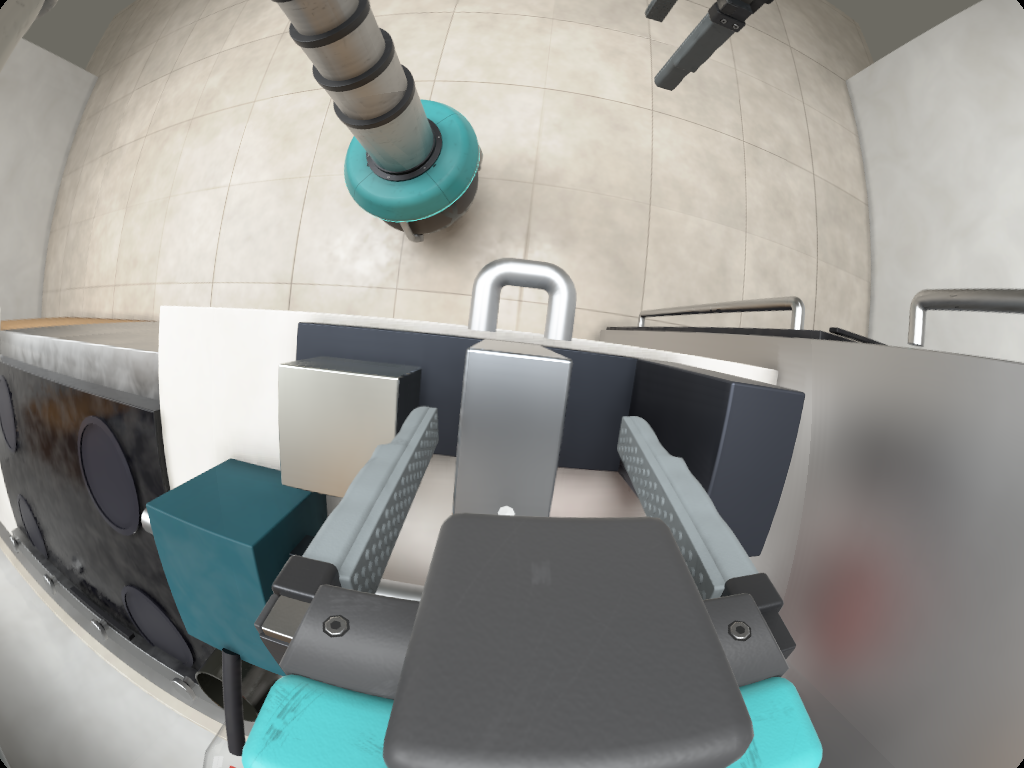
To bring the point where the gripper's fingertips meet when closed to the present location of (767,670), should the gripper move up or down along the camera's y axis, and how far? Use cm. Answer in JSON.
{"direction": "down", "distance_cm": 2.5}

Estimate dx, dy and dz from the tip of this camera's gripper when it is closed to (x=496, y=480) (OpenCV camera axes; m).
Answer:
(-0.015, 0.027, 0.016)

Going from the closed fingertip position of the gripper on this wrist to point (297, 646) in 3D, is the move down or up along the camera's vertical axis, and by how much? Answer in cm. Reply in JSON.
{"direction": "down", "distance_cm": 2.1}

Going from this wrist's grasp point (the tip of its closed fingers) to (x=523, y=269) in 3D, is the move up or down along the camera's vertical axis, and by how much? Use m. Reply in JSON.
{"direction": "up", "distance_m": 0.082}

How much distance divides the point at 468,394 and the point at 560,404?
0.142 feet

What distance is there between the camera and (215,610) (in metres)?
0.242

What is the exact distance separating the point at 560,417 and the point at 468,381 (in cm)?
4.6

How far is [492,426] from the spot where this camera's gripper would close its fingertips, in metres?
0.021

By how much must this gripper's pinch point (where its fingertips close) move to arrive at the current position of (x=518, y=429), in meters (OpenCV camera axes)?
(-0.005, 0.001, 0.012)

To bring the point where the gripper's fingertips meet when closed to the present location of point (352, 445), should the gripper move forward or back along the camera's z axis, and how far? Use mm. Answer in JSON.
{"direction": "forward", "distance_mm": 94}

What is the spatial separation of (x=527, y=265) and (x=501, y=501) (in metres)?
0.125

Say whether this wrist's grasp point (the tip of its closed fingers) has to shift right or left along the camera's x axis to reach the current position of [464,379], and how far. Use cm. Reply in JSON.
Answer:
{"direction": "left", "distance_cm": 3.0}

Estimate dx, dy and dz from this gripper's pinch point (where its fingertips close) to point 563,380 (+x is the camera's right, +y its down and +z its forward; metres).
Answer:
(0.016, -0.022, 0.010)

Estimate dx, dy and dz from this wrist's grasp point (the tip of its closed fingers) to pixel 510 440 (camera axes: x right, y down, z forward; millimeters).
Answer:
(-8, 7, 13)

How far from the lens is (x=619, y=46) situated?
109.0 cm

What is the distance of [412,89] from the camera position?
533mm

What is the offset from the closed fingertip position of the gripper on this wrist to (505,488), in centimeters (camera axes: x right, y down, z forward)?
(-1.1, 3.1, 1.7)

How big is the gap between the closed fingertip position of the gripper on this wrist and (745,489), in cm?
13.6

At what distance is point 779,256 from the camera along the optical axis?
1227 mm

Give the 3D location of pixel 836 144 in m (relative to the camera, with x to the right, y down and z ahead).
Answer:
(1.617, -1.193, 1.142)
